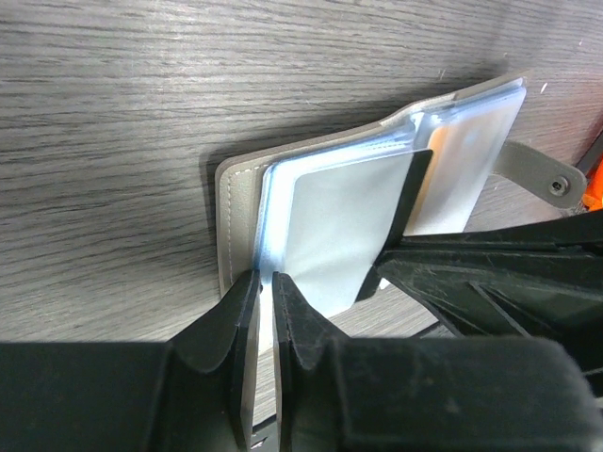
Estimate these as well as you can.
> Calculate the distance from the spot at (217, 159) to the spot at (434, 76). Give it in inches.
About 3.8 in
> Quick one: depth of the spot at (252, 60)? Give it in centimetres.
About 10.6 cm
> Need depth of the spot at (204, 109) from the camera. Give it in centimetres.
About 10.4 cm
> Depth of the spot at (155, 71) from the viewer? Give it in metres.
About 0.091 m
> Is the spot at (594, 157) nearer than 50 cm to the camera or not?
Yep
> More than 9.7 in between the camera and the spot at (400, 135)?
Nope
